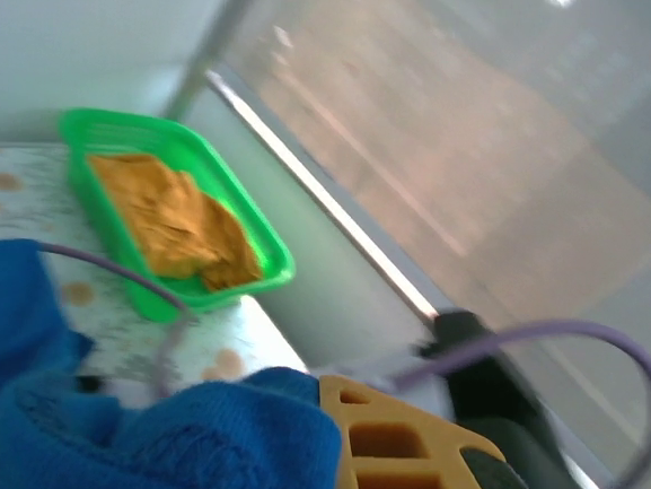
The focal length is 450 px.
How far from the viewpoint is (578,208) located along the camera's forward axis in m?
0.59

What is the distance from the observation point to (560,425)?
65.4 centimetres

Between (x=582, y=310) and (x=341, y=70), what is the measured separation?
507 mm

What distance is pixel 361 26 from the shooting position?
68.9cm

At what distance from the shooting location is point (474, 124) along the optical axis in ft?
2.09

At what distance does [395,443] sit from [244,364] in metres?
0.60

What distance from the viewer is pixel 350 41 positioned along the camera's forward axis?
0.70 meters

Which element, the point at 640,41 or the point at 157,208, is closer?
the point at 640,41

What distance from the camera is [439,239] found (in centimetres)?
69.5

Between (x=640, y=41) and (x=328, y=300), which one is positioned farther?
(x=328, y=300)

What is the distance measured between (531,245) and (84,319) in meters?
0.60

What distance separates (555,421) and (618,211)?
31.2 cm

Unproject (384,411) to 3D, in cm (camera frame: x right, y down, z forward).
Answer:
(1.0, 2.8, 7.5)

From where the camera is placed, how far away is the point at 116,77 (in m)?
0.71

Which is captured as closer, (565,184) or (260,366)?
(565,184)

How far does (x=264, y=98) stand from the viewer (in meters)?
0.81

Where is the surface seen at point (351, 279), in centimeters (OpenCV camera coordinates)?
(4.6, 6.2, 80.2)

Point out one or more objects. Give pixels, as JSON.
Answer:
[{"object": "blue cloth", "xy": [157, 438]}]
